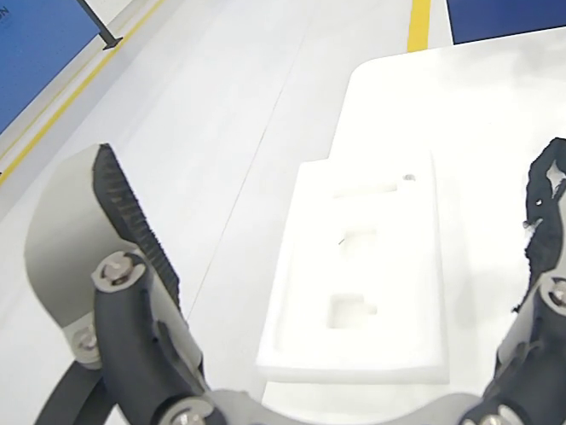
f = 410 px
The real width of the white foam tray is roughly 8 inches.
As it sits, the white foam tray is 2 inches tall.
